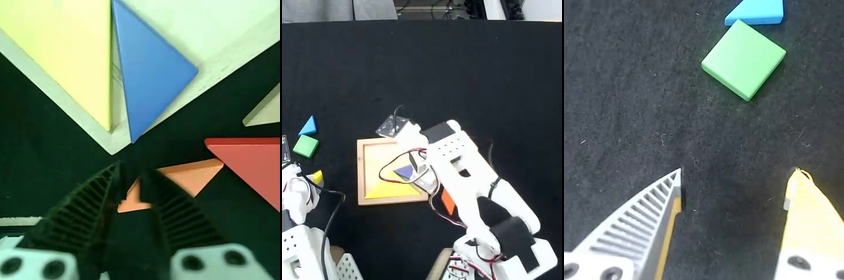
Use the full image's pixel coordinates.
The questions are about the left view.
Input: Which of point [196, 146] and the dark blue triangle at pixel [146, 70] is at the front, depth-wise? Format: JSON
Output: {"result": "dark blue triangle at pixel [146, 70]"}
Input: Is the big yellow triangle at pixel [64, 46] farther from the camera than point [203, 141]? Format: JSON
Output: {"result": false}
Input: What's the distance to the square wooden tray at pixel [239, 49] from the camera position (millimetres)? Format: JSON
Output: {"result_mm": 122}
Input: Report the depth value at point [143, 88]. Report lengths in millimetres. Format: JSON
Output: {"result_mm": 129}
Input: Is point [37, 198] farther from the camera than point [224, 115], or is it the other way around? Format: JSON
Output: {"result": "point [37, 198]"}
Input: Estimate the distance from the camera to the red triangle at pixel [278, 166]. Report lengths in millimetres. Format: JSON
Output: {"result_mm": 146}
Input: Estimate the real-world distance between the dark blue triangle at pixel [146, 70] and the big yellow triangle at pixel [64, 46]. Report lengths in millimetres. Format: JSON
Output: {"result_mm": 39}
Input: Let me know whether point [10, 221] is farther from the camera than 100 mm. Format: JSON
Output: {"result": true}
